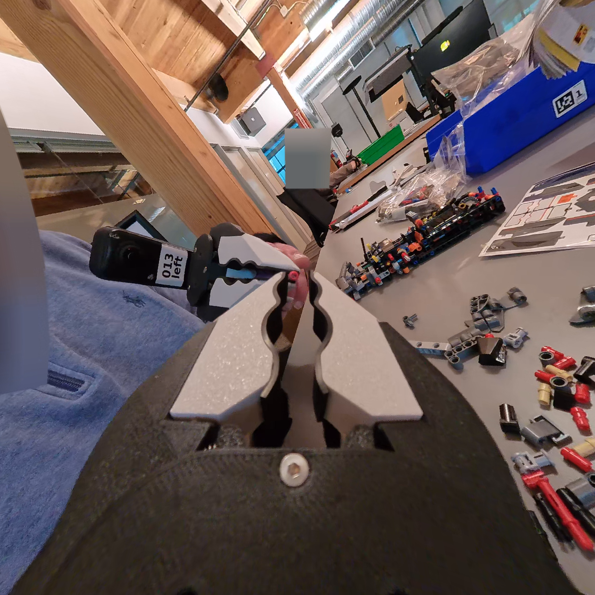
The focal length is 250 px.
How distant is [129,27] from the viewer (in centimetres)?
275.1

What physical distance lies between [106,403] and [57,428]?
1.33 inches

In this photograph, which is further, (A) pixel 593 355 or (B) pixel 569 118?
(B) pixel 569 118

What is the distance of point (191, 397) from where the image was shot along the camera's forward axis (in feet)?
0.22

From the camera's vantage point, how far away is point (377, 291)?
1.229ft

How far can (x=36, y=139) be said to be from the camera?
5.921ft

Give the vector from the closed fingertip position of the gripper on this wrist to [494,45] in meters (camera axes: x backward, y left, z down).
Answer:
(-0.256, -0.322, -0.397)

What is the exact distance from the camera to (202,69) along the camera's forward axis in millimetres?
4092

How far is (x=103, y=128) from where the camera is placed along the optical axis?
2.320 feet

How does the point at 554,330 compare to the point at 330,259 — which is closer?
the point at 554,330

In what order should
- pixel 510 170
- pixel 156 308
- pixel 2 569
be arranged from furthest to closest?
1. pixel 510 170
2. pixel 156 308
3. pixel 2 569

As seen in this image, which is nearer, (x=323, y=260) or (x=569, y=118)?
(x=569, y=118)

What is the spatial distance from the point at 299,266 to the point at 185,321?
0.20 metres

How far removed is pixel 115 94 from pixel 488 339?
96.5 cm

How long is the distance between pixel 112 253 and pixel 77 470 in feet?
0.54

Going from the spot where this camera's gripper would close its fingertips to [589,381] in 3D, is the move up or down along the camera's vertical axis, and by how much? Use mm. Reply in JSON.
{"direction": "down", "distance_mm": 61}

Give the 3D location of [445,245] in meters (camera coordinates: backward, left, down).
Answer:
(-0.347, -0.206, -0.072)

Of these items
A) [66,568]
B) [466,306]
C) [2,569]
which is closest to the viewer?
[66,568]

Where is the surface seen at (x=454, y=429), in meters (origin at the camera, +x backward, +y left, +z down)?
(-0.060, -0.038, 0.032)

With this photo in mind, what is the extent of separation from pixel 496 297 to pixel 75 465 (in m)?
0.37

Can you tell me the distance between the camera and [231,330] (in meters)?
0.09

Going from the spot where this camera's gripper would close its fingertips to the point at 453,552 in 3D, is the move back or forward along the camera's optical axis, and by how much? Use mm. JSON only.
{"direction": "back", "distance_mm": 112}

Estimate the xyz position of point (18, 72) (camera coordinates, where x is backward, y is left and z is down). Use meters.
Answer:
(-1.933, 2.158, -1.743)

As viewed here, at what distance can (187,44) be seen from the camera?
347.3cm

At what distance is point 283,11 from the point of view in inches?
152.01

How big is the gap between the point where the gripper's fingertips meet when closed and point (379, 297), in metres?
0.24

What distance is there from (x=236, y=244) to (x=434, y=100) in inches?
188.69
